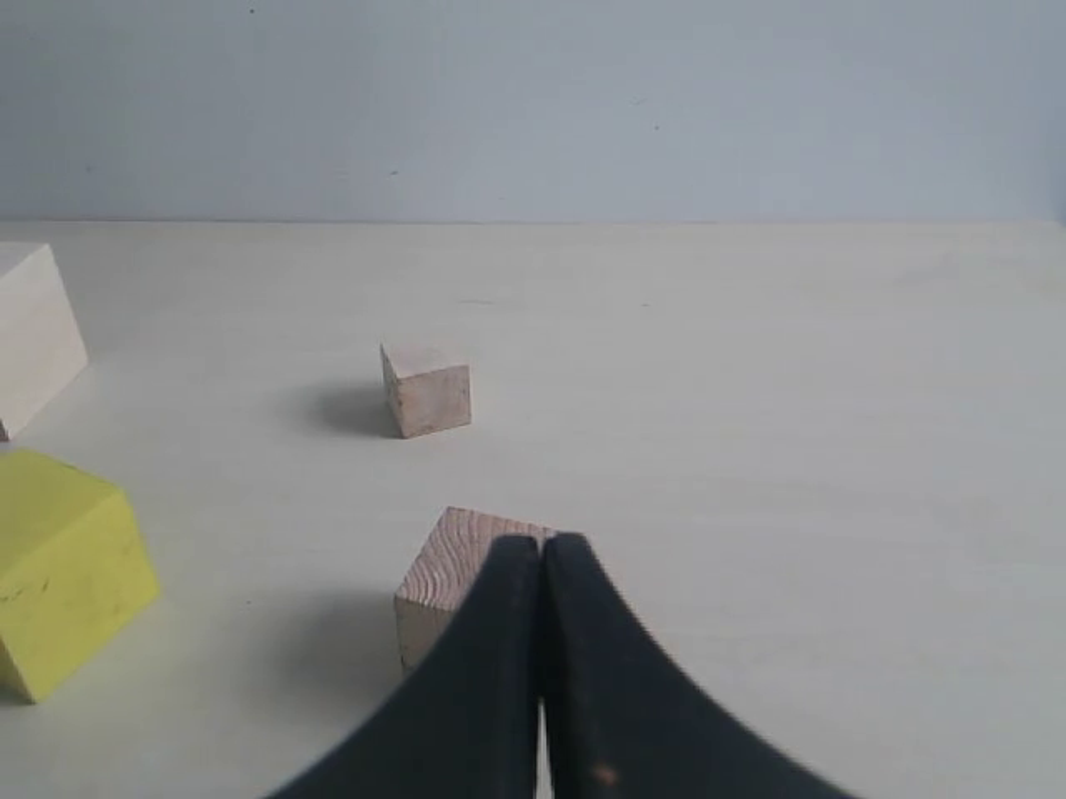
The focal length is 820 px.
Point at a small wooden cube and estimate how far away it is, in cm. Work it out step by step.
Pixel: (428, 392)
Opposite edges: (422, 344), (435, 432)
Size in the image = sqrt((435 - 422)^2 + (432 - 344)^2) = 89 px
Physical size: about 4.7 cm
Distance from the camera = focal length * physical size / size in the image = 820 * 4.7 / 89 = 43.3 cm
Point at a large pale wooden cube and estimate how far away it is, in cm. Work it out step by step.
Pixel: (34, 338)
Opposite edges: (44, 243), (44, 405)
Size in the image = 405 - 243 = 162 px
Physical size: about 9.0 cm
Distance from the camera = focal length * physical size / size in the image = 820 * 9.0 / 162 = 45.6 cm
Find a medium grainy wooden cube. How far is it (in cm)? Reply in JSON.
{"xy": [445, 590], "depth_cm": 28.4}
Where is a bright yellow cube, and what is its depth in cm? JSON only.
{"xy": [65, 571], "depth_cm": 30.0}
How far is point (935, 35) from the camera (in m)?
0.593
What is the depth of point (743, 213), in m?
0.673
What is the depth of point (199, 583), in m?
0.353
